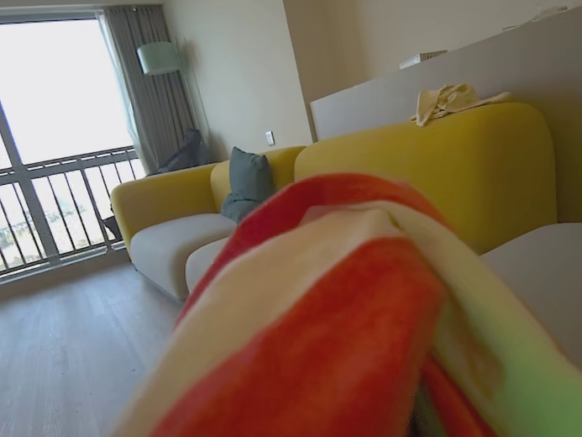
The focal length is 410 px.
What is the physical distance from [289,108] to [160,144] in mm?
1536

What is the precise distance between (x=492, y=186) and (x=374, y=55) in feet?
3.786

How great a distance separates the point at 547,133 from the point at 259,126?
180.5 cm

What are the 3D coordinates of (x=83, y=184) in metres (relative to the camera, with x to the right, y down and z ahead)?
(-1.533, -0.255, 3.316)

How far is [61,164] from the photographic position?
3238 millimetres

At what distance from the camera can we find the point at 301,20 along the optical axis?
2.040 metres

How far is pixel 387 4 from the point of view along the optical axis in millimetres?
1727

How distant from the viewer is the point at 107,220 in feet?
10.700

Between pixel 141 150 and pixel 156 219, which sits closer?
pixel 156 219

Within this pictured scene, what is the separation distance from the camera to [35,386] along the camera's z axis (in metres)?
1.644

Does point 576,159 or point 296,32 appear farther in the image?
point 296,32

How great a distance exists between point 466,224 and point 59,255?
123.47 inches

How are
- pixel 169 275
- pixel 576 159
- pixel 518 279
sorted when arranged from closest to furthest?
pixel 518 279, pixel 576 159, pixel 169 275

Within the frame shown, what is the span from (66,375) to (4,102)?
2259mm

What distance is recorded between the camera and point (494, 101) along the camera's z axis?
1.059m

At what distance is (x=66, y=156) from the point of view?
3248mm

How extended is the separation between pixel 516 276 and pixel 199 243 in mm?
1365

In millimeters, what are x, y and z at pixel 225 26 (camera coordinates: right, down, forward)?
(-387, -1157, 2558)

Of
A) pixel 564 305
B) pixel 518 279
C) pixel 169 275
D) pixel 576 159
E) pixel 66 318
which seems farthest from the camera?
pixel 66 318

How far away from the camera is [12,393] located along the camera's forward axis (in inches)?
64.22

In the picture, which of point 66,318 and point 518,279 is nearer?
point 518,279

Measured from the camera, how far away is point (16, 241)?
10.344ft

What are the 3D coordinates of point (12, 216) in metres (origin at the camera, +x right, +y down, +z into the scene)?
(-1.930, -0.015, 3.134)
